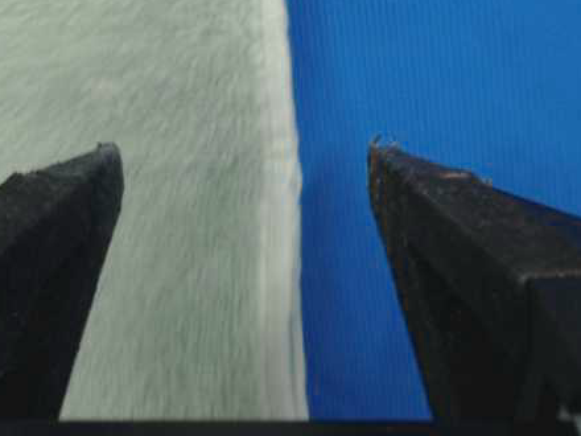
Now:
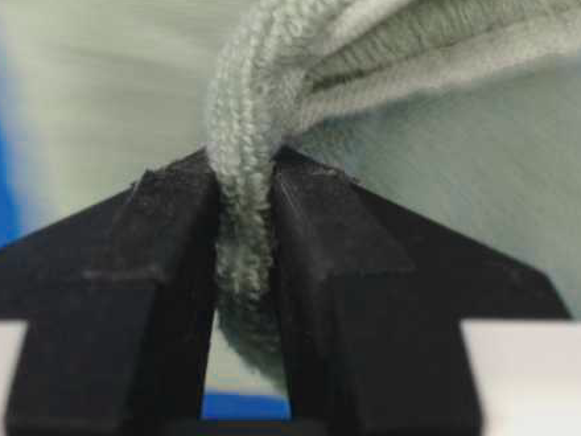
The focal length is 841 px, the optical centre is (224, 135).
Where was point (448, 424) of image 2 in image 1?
on the gripper
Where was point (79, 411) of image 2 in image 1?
on the gripper
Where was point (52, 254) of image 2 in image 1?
on the gripper
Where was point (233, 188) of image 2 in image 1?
moved
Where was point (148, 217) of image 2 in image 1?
on the gripper
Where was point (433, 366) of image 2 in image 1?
on the gripper
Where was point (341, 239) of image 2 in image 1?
on the gripper
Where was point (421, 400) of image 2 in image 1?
on the gripper
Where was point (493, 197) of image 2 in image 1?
out of view
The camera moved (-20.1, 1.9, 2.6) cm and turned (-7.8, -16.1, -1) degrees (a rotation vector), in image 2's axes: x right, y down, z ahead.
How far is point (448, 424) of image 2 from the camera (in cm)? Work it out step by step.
Match in image 1: it moves with the camera, so can't triangulate
Estimated depth ≈ 7.2 cm
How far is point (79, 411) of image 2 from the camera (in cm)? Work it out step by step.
Match in image 1: it moves with the camera, so can't triangulate
Estimated depth ≈ 7.3 cm
